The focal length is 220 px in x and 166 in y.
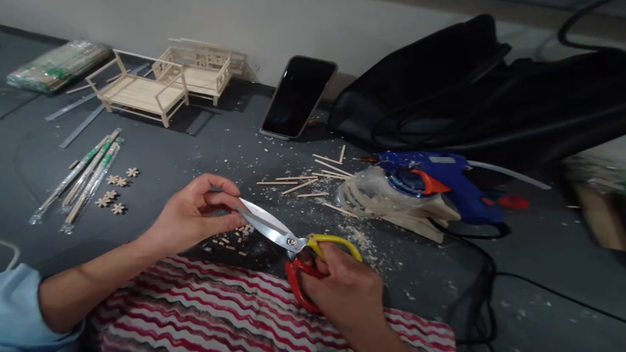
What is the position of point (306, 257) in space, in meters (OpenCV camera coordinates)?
(-0.009, 0.138, 0.292)

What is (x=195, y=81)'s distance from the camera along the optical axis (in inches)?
15.68

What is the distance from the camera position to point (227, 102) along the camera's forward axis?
441 millimetres

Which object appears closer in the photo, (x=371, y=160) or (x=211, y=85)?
(x=371, y=160)

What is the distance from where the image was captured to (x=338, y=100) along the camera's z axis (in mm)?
461

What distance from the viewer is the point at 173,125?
1.194ft

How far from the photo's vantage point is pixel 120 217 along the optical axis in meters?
0.243

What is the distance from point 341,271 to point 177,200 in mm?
197

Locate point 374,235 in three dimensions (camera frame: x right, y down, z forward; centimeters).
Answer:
(8.4, 12.0, 38.5)

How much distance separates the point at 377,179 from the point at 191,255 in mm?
269

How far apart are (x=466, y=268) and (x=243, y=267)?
0.327 metres

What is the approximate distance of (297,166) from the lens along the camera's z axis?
40.5 centimetres

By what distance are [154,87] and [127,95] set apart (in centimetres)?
5.5

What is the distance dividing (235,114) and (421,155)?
32.6cm

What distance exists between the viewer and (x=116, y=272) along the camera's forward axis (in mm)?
160

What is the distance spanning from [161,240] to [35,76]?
53.0 centimetres

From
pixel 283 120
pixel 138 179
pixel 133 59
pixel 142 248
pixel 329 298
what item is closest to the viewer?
pixel 142 248

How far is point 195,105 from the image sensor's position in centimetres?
40.9

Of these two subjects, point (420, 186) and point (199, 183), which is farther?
point (420, 186)

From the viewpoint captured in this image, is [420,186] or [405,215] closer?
[420,186]

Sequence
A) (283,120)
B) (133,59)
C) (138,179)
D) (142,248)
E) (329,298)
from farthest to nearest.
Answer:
(133,59)
(283,120)
(138,179)
(329,298)
(142,248)

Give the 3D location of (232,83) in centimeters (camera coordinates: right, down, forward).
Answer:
(-17.4, -27.6, 46.8)

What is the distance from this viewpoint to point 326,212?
37.4cm
